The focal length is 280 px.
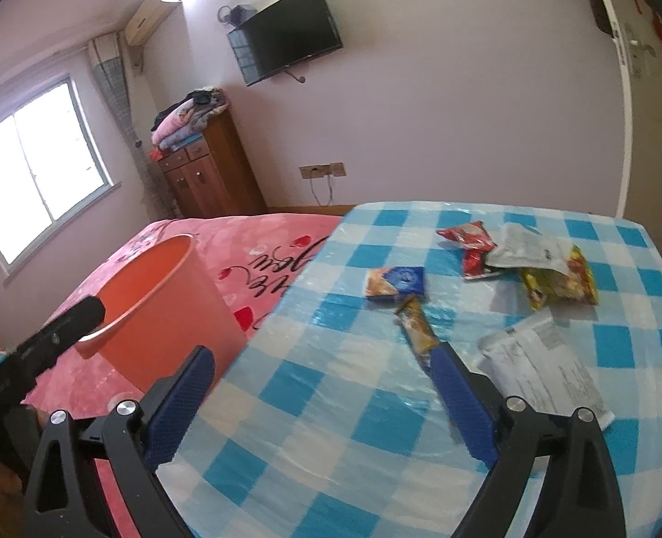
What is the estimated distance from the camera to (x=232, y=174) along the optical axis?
1.944m

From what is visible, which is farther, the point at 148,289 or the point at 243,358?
the point at 148,289

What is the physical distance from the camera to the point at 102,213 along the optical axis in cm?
193.9

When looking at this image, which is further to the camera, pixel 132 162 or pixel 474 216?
pixel 132 162

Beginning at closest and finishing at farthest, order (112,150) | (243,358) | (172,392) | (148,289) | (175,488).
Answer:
(172,392) → (175,488) → (243,358) → (148,289) → (112,150)

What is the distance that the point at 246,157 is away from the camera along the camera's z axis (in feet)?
6.580

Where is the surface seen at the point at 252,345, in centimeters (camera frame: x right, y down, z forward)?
(-9.9, 9.7, 33.7)

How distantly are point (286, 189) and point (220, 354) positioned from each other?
73.15 inches

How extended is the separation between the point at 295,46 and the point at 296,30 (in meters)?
0.097

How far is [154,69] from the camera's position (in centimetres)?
178.7

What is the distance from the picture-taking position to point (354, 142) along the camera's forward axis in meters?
1.515

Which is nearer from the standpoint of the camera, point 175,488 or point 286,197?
point 175,488

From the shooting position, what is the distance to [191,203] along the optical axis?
2.270 metres

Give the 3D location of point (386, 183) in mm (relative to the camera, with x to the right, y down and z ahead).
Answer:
(331, -508, 1593)

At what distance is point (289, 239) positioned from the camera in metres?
0.757

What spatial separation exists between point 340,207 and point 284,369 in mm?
1683

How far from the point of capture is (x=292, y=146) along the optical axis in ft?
5.756

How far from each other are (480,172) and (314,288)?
4.167ft

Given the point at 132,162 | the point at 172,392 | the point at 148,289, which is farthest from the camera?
the point at 132,162

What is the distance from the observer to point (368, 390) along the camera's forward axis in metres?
0.249

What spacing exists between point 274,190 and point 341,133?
796 mm

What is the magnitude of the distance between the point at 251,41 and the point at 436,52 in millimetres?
1063

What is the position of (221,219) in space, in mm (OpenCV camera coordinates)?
(-440, -202, 1067)
